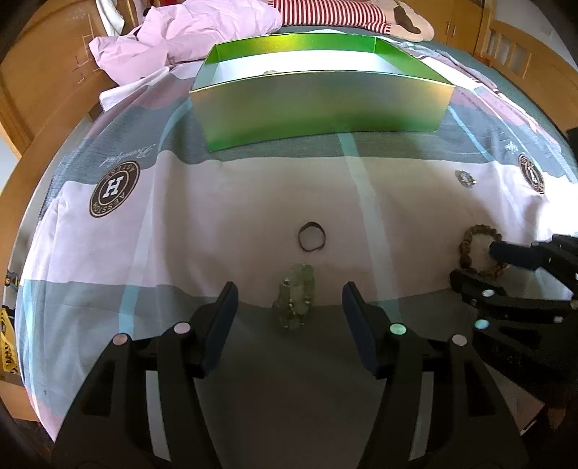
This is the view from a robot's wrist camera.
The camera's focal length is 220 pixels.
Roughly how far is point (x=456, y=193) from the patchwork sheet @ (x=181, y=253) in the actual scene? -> Looks like 24.8 cm.
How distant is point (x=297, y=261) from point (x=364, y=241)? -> roughly 5.0 cm
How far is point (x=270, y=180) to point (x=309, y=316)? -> Straight line: 11.3 cm.
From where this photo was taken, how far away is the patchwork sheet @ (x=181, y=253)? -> Roughly 14.6 cm.
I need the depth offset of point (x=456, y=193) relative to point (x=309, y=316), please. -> Approximately 4.3 cm.
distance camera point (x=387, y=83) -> Maybe 16.1 cm.
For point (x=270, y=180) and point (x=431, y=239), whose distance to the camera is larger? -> Point (x=270, y=180), by depth.
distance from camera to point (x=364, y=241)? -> 15.3 cm from the camera.
